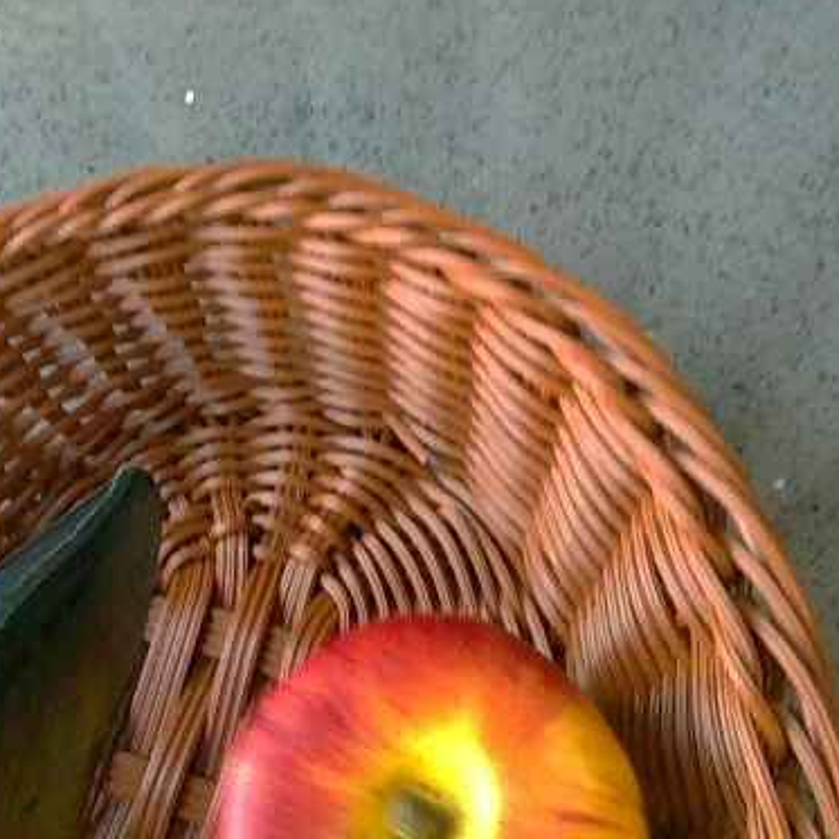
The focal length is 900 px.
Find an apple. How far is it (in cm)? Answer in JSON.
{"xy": [423, 727], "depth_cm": 13.4}
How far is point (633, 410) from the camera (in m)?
0.161
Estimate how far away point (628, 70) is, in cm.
29.9
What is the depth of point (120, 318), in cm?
21.1
